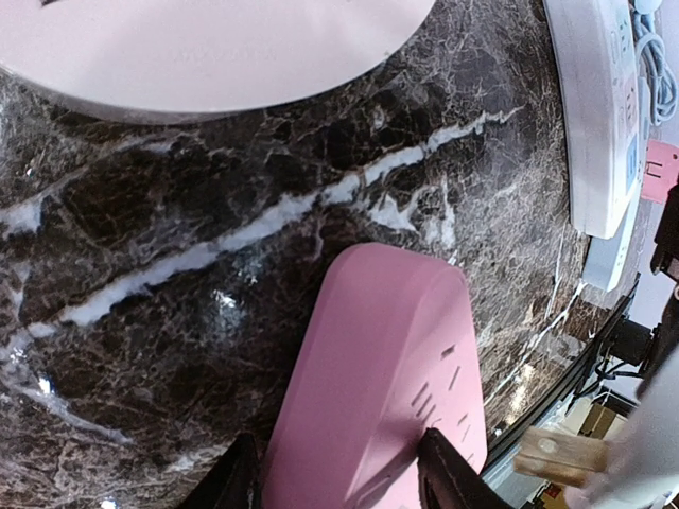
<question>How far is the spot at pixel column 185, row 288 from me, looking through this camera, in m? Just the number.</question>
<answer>0.080</answer>
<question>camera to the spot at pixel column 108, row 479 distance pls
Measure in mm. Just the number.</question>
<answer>80</answer>
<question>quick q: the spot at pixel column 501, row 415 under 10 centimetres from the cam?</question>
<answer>No.</answer>
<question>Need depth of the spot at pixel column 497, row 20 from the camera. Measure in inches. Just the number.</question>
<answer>4.4</answer>
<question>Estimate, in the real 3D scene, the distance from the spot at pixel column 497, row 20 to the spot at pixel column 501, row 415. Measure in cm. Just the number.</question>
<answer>25.1</answer>
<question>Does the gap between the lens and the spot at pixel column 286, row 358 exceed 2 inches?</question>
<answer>Yes.</answer>
